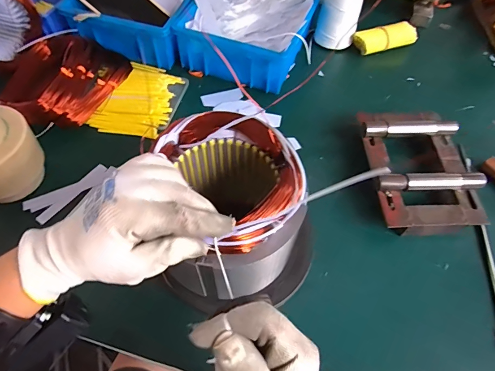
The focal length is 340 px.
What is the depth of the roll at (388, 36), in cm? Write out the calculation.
Opposite edges: (354, 45), (416, 30)
Actual size ≈ 12.2 cm
Size in the image = √((416 − 354)² + (45 − 30)²) = 64 px
Distance from the camera = focal length × actual size / size in the image = 340 × 12.2 / 64 = 64.8 cm
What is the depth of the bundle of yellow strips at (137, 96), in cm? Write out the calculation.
Opposite edges: (85, 123), (188, 81)
Actual size ≈ 18.3 cm
Size in the image = √((188 − 85)² + (123 − 81)²) = 111 px
Distance from the camera = focal length × actual size / size in the image = 340 × 18.3 / 111 = 56.1 cm
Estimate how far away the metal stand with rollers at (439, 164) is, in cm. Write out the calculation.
Opposite edges: (356, 114), (487, 223)
Actual size ≈ 23.8 cm
Size in the image = √((487 − 356)² + (223 − 114)²) = 170 px
Distance from the camera = focal length × actual size / size in the image = 340 × 23.8 / 170 = 47.6 cm
